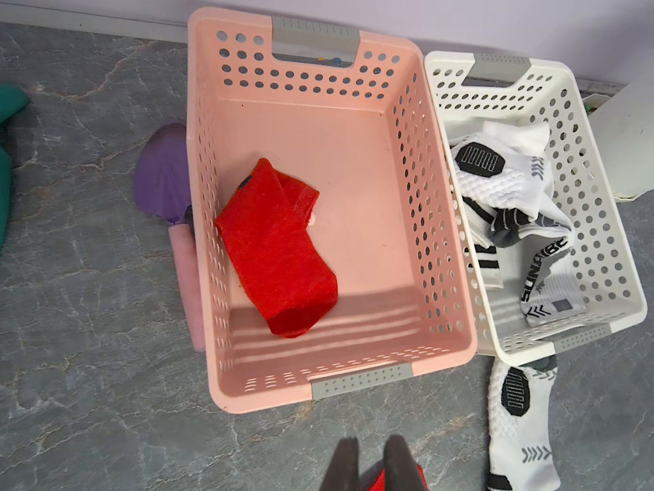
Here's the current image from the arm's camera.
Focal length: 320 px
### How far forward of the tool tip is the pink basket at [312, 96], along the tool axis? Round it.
33 cm

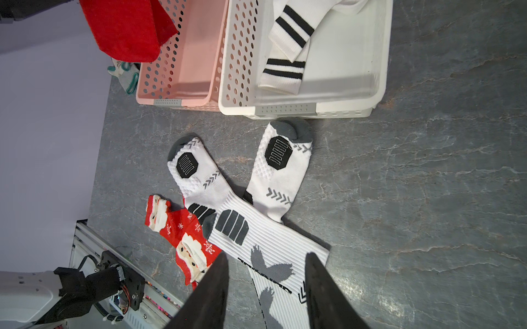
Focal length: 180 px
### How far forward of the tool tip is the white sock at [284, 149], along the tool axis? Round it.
21 cm

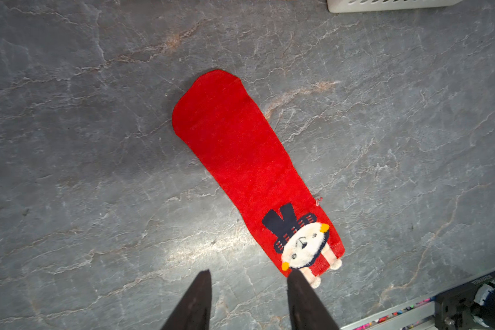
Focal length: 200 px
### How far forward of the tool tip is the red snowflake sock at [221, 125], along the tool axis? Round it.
13 cm

